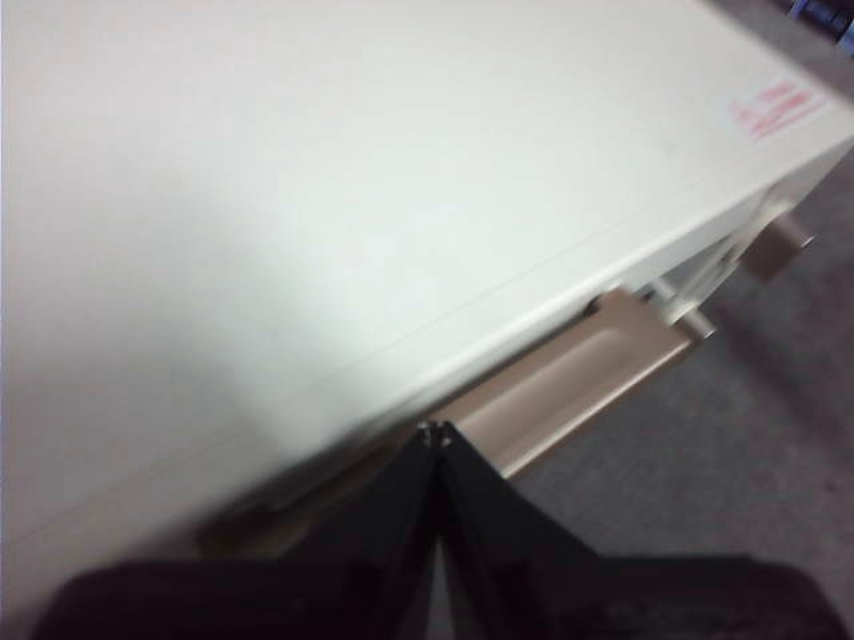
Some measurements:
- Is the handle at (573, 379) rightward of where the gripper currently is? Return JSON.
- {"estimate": true}
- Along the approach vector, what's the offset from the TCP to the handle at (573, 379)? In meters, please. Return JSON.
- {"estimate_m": 0.045}
